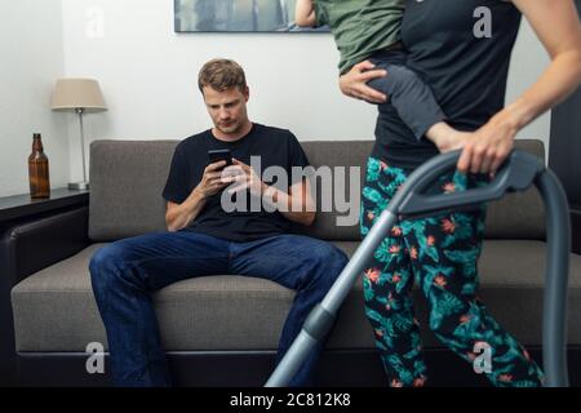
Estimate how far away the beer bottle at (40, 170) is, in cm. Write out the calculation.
Edges: (36, 132), (40, 199)
Real size ≈ 23.2 cm
Size in the image = √((40 − 36)² + (199 − 132)²) = 67 px
Focal length ≈ 510 px
Depth = focal length × real size / size in the image = 510 × 23.2 / 67 = 176.6 cm
